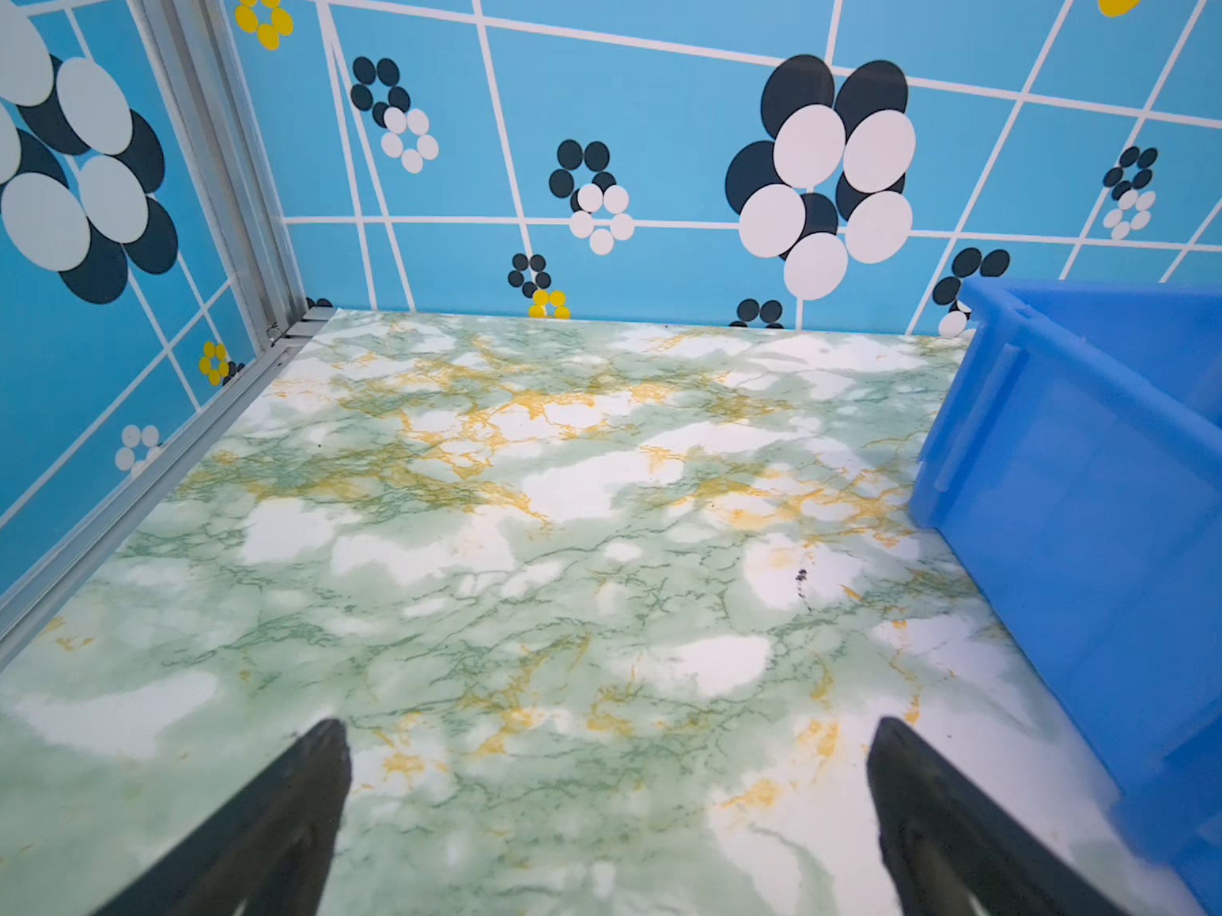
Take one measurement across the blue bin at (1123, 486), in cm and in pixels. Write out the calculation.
Real size: about 20.9 cm
Edge pixels: (1121, 286), (1121, 828)
Apparent size = 828 - 286 = 542 px
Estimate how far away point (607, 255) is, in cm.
45.3
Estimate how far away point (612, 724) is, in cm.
19.5
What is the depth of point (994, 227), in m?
0.455
